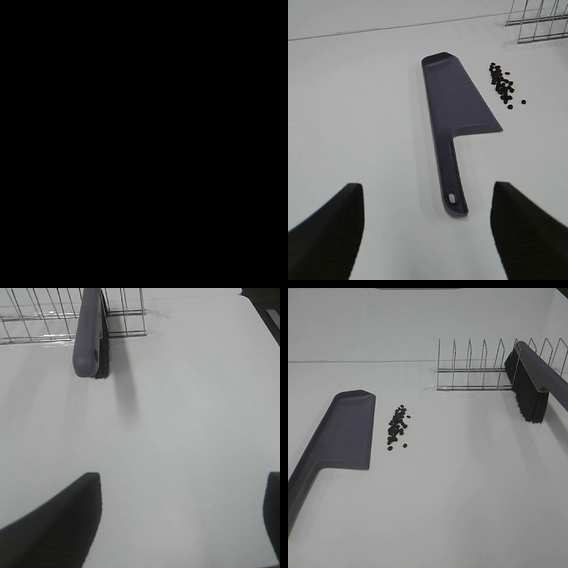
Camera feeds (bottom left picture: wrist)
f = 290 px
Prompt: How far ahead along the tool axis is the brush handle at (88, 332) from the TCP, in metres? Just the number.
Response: 0.284

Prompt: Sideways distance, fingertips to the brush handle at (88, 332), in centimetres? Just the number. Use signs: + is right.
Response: -11.2

